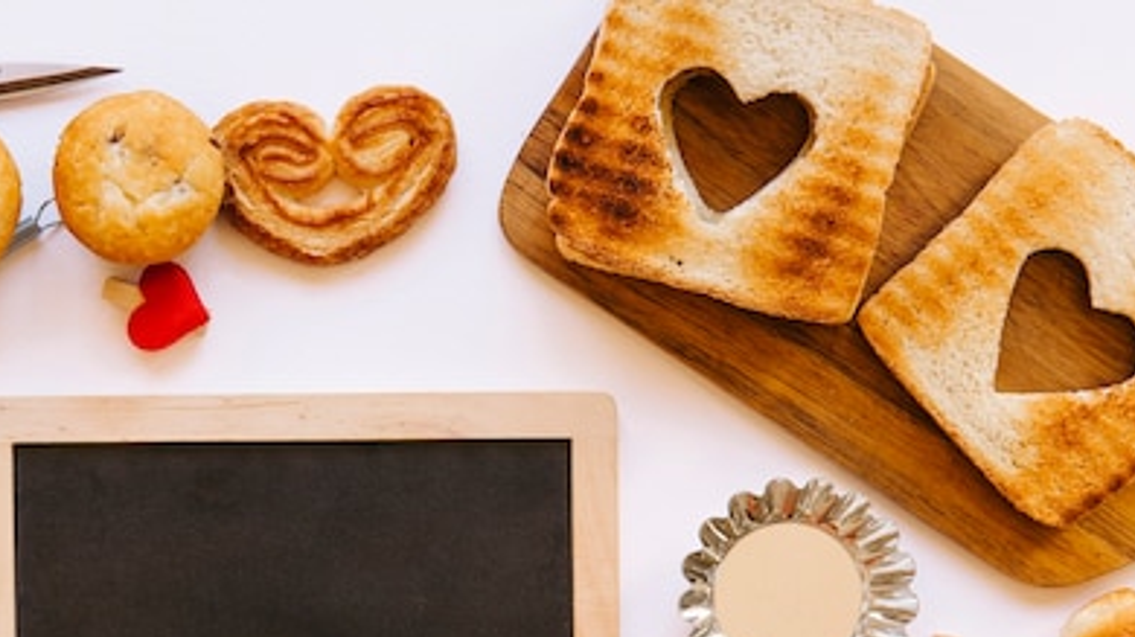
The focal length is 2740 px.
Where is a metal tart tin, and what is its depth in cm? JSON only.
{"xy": [798, 597], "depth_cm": 82.5}
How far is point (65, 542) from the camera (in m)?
0.835
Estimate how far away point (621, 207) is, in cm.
82.1
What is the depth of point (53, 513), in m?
0.836
